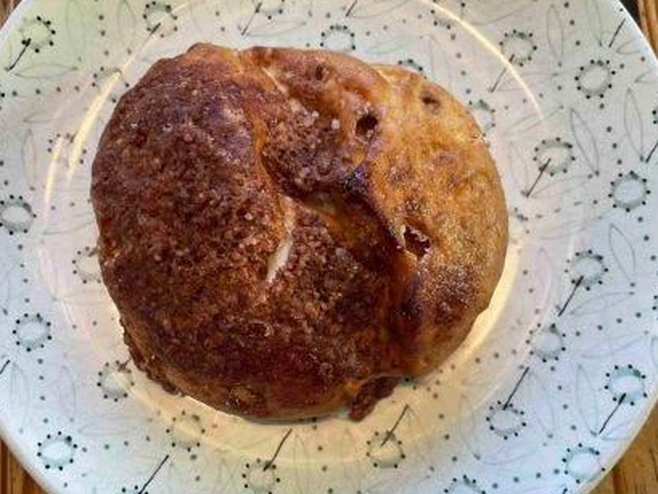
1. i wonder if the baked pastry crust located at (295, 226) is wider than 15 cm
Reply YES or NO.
NO.
